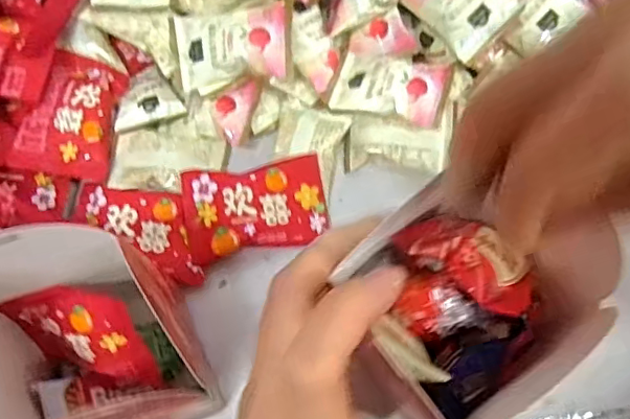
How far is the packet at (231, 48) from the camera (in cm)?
33.1
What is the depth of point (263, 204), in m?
0.327
